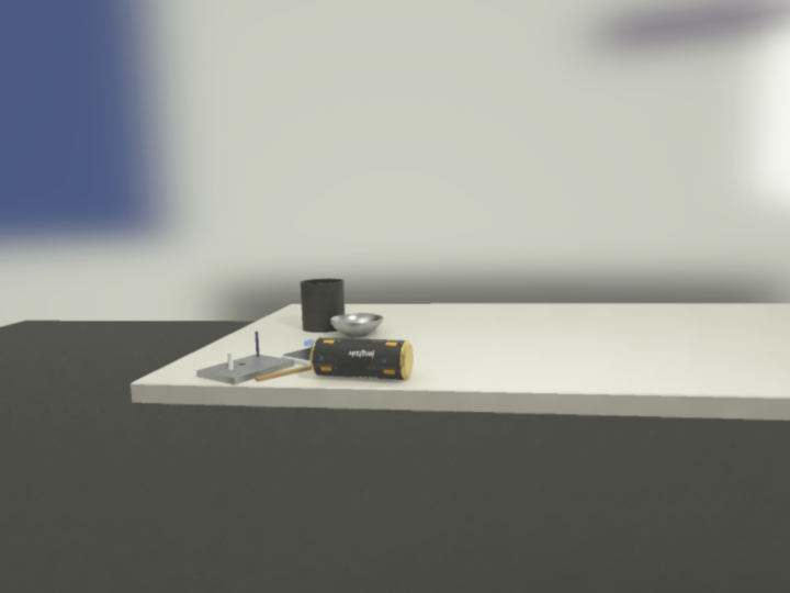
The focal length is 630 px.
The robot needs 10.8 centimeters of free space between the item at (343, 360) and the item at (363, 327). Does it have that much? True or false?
True
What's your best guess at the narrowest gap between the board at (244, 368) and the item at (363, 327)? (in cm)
17.4
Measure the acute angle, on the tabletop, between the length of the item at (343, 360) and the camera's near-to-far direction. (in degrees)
74
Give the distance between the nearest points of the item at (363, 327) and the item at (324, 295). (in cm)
0.8
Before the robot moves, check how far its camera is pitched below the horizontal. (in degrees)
8
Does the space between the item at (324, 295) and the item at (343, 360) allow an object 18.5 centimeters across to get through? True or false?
True
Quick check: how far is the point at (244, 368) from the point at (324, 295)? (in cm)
30.5
